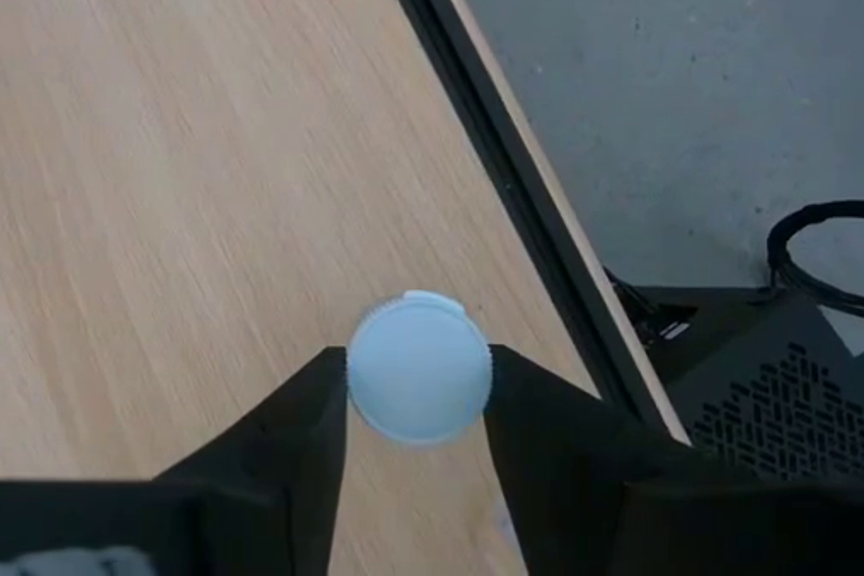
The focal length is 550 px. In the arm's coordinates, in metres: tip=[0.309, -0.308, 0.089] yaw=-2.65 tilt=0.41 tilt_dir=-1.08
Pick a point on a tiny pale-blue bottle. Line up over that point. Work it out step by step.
Tiny pale-blue bottle: at (420, 385)
Where the gripper would land: (412, 367)
Error right in the picture ≈ -0.001 m
Error up in the picture ≈ -0.002 m
Picture right, in the arm's axes = (cos(yaw), sin(yaw)) = (cos(-2.65), sin(-2.65)) = (-0.882, -0.472)
Picture up, in the arm's axes = (-sin(yaw), cos(yaw)) = (0.472, -0.882)
Move = error right · picture right + error up · picture up = -0.001 · (-0.882, -0.472) + (-0.002) · (0.472, -0.882) = (0.000, 0.002) m
New position = tip + move = (0.309, -0.308) + (0.000, 0.002) = (0.309, -0.306) m
Distance to move = √(0.000² + 0.002²) = 0.002 m
Lined up before the move (within 0.02 m)? 0.002 < 0.02, so yes
